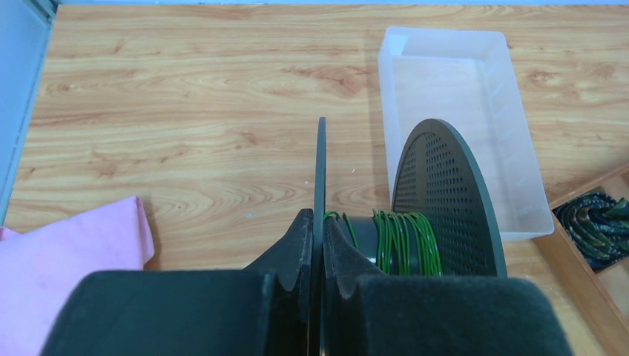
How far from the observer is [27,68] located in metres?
0.46

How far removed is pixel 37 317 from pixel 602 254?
604 mm

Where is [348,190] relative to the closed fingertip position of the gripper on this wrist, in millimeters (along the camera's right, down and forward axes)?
(37, -6, 267)

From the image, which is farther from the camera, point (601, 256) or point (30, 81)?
point (30, 81)

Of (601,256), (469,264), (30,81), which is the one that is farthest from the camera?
(30,81)

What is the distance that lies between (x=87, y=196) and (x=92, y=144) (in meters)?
0.07

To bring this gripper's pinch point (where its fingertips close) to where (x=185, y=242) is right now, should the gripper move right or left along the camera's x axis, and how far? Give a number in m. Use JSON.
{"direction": "left", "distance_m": 0.161}

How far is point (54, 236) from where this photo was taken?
33.7 centimetres

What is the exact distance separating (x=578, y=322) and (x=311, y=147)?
1.283 ft

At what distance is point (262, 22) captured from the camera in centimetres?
50.2

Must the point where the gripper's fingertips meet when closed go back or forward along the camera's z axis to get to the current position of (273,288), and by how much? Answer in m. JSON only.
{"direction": "back", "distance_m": 0.110}

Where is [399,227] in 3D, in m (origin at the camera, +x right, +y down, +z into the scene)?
(0.043, 0.025, 0.172)

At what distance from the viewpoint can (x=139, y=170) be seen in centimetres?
40.6

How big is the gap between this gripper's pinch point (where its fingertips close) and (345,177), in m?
0.28

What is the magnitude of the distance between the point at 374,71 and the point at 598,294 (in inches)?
15.42

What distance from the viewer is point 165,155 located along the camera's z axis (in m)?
0.42

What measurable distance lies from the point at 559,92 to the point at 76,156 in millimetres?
701

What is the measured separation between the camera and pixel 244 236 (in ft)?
1.27

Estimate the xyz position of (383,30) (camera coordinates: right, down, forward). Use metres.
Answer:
(0.102, -0.243, 0.513)

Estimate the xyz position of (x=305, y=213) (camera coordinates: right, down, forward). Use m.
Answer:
(-0.007, 0.014, 0.142)

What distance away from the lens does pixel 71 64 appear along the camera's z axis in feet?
1.48

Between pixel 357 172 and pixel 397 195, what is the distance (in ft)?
0.64

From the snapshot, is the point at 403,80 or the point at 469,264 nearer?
the point at 469,264

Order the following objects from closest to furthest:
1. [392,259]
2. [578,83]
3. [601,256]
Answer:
[392,259] → [601,256] → [578,83]

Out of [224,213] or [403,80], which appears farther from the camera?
[403,80]

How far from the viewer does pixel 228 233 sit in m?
0.39

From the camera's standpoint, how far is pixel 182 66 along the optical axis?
464 millimetres
